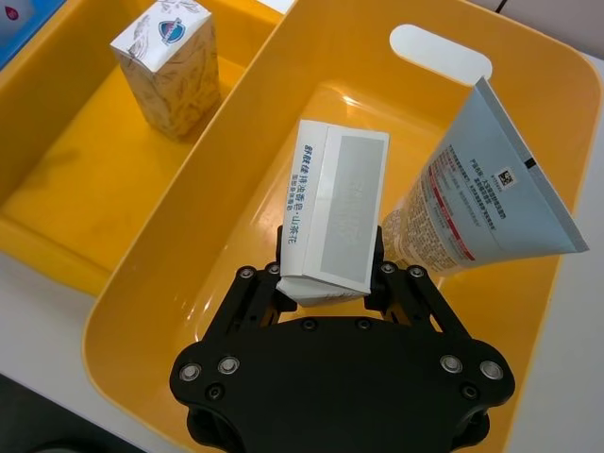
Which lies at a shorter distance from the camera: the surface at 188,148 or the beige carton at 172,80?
the beige carton at 172,80
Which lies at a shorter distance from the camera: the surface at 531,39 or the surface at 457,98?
the surface at 531,39
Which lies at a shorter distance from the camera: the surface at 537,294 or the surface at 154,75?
the surface at 537,294
